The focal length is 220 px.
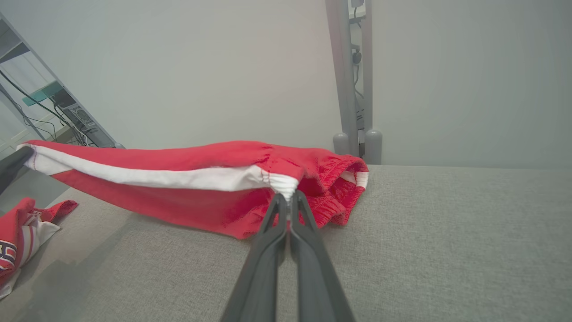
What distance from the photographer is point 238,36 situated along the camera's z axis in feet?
1.459

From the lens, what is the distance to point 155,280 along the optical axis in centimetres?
21.4

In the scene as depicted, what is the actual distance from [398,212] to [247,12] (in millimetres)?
437

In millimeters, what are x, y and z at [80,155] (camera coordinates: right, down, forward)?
(-187, -21, 194)

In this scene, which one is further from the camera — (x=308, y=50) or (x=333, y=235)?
(x=308, y=50)

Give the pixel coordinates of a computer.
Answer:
(82, 118)

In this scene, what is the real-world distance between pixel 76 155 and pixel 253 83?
0.390 metres

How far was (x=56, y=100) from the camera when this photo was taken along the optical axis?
1131 millimetres

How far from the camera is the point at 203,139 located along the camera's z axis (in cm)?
71.2

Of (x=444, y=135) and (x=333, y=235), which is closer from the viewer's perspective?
(x=333, y=235)

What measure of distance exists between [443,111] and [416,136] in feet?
0.236

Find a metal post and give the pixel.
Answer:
(346, 89)

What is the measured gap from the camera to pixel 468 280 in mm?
148

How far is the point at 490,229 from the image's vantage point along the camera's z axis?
0.555 ft

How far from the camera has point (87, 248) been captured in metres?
0.279

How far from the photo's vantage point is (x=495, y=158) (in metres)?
0.434

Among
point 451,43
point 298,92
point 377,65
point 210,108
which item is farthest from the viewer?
point 210,108

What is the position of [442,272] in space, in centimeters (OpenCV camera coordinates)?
(11.3, 6.8, 15.7)

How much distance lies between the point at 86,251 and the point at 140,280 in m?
0.127
